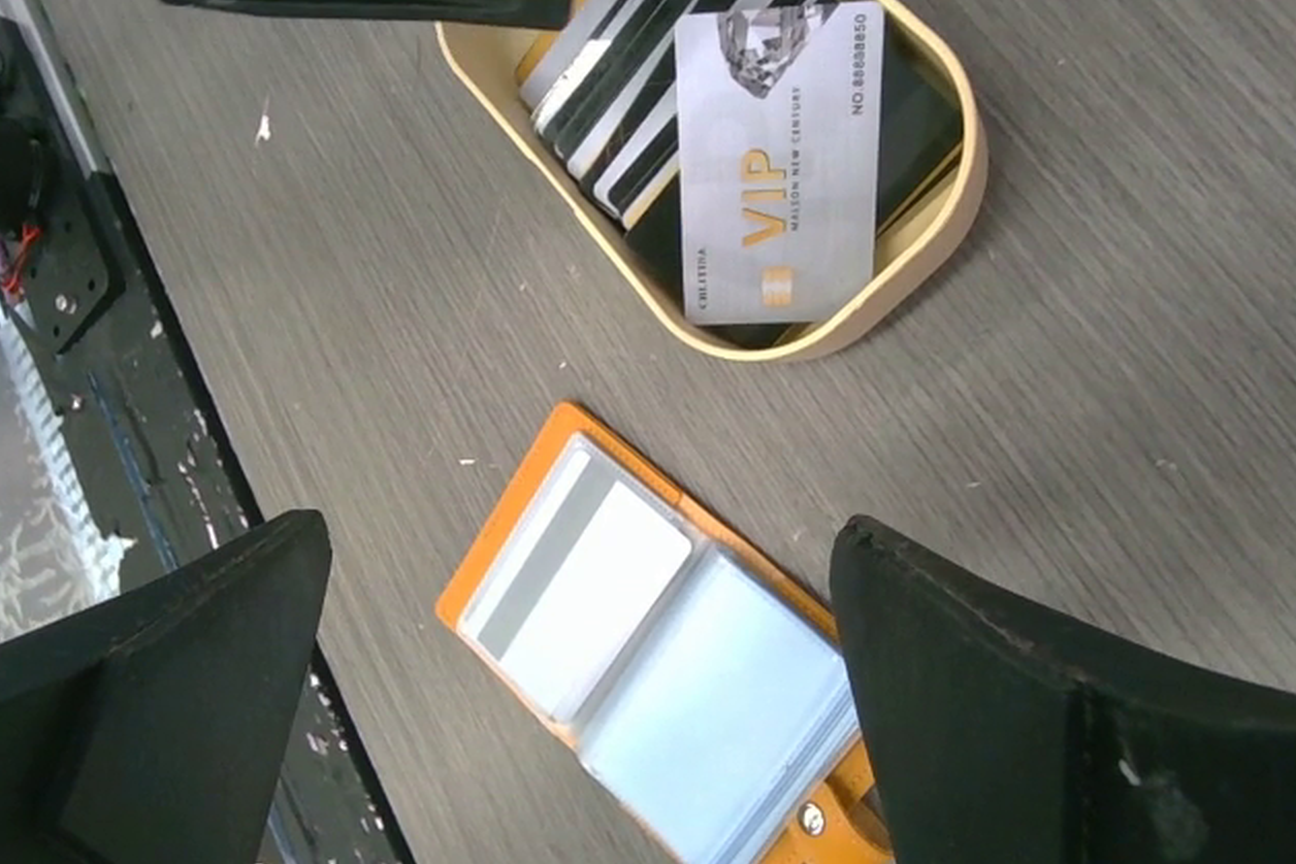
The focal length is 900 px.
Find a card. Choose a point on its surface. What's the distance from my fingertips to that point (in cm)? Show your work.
Where the fingertips would meet: at (571, 534), depth ≈ 14.9 cm
Card: at (779, 64), depth ≈ 23.7 cm
Ahead = object depth - fingertip depth = 23.7 - 14.9 = 8.8 cm
Right of the fingertips ≈ 5.3 cm
Down from the fingertips ≈ -11.4 cm
Total distance = √(ahead² + right² + down²) = √(8.8² + 5.3² + (-11.4)²) = 15.3 cm
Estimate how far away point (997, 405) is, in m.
0.254
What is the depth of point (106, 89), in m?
0.471
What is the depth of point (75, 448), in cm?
48.2
